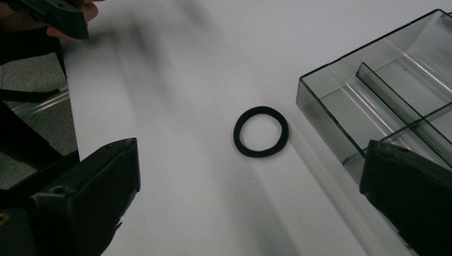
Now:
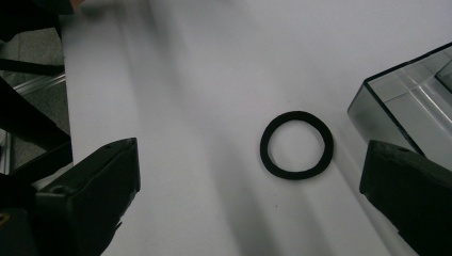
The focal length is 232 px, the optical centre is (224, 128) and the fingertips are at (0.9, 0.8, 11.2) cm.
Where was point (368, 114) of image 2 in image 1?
[311, 106]
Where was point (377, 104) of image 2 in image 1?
[314, 99]
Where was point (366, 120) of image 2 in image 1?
[311, 110]
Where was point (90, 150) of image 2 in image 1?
[91, 152]
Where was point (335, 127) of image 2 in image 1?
[289, 116]
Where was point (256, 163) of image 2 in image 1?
[231, 148]
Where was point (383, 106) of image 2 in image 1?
[319, 101]
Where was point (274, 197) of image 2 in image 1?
[246, 172]
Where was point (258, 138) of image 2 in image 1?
[231, 129]
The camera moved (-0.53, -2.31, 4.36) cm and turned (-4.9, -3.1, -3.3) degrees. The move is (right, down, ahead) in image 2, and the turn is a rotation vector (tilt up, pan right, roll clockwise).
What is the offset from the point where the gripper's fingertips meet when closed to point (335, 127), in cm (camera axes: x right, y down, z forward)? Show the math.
Same point in image 1: (289, 116)
Lens distortion: small
With the camera's turn undone = (289, 116) rotated by (4.9, 3.1, 3.3) degrees = (304, 100)
Shift in x = 304 − 335 = -31 px
Pixels from centre = 304 − 224 = 80 px
Depth = (focal length × move right − pixels from centre × move ahead) ÷ shift = (232 × (-0.53) − 80 × 4.36) ÷ (-31) = (-122.96 − 348.8) ÷ (-31) = -471.76 ÷ (-31) = 15.2 cm
Right of the camera = (x − centre x) × depth ÷ focal length = (335 − 224) × 15.2 ÷ 232 = 7.3 cm
Down from the camera = (y − centre y) × depth ÷ focal length = (127 − 128) × 15.2 ÷ 232 = -0.1 cm
From the fingertips = (right, down, depth) − fingertips = (7.3, -0.1, 15.2) − (0.9, 0.8, 11.2) = (6.4, -0.9, 4.0) cm
Is that point where the fingertips would close? no
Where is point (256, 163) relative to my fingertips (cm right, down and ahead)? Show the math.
Same point in image 1: (231, 148)
Lens distortion: small
With the camera's turn undone = (231, 148) rotated by (4.9, 3.1, 3.3) degrees = (243, 129)
Shift in y = 129 − 163 = -34 px
Pixels from centre = 129 − 128 = 1 px
Depth = (focal length × move down − pixels from centre × move ahead) ÷ shift = (232 × (-2.31) − 1 × 4.36) ÷ (-34) = (-535.92 − 4.36) ÷ (-34) = -540.28 ÷ (-34) = 15.9 cm
Right of the camera = (x − centre x) × depth ÷ focal length = (256 − 224) × 15.9 ÷ 232 = 2.2 cm
Down from the camera = (y − centre y) × depth ÷ focal length = (163 − 128) × 15.9 ÷ 232 = 2.4 cm
From the fingertips = (right, down, depth) − fingertips = (2.2, 2.4, 15.9) − (0.9, 0.8, 11.2) = (1.3, 1.6, 4.7) cm
Is that point where the fingertips would close? no
